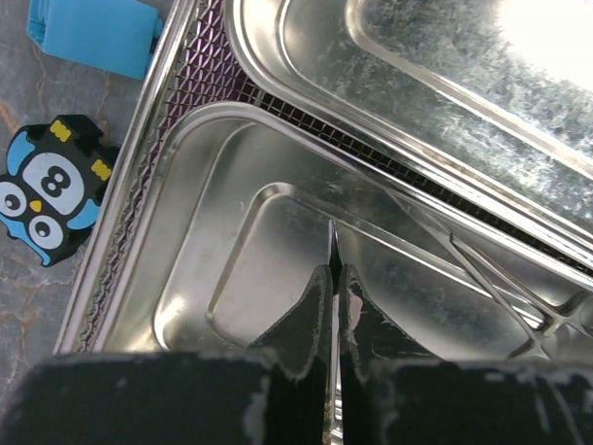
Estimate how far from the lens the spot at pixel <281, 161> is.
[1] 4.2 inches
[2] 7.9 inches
2

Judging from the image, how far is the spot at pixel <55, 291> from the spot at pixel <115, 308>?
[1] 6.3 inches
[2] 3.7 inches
2

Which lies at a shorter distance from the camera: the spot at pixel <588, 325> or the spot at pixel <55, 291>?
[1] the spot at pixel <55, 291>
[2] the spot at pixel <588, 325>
2

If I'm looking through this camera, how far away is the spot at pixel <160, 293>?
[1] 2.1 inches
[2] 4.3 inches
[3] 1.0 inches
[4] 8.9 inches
4

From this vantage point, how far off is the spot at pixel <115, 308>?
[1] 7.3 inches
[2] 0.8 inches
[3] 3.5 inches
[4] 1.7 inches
1

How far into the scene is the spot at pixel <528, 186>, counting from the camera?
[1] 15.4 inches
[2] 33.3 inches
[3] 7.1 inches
3

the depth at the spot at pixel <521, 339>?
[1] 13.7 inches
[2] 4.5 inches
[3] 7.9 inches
3

